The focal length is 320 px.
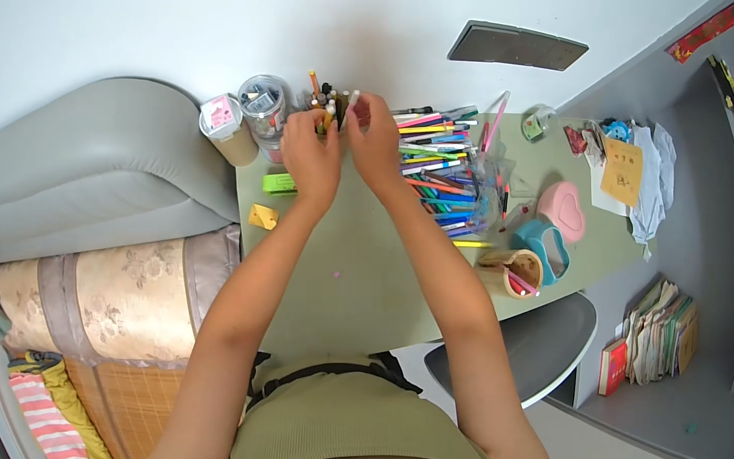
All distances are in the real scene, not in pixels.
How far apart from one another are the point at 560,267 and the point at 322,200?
49.8 cm

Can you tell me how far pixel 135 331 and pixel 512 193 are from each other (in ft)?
3.31

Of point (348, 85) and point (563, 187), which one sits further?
point (563, 187)

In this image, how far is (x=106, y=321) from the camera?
635 millimetres

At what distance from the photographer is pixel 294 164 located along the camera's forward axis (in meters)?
0.40

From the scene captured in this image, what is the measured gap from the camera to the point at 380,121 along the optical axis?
0.40m

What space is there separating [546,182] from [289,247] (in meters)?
0.61

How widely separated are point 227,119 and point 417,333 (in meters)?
0.48

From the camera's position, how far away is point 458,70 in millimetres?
464

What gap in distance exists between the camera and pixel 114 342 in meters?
0.66

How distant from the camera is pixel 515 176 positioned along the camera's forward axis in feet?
2.13

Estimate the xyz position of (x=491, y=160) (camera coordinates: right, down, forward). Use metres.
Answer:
(0.266, -0.141, 0.623)

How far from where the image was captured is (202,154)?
42.9 cm

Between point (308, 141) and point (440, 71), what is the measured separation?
262mm

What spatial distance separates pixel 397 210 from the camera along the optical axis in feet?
1.33

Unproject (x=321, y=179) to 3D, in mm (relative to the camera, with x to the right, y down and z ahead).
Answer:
(-57, -64, 392)

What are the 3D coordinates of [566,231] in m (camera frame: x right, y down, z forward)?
(0.435, 0.011, 0.584)

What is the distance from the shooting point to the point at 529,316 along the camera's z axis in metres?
0.69

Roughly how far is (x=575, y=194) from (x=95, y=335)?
1.31 metres
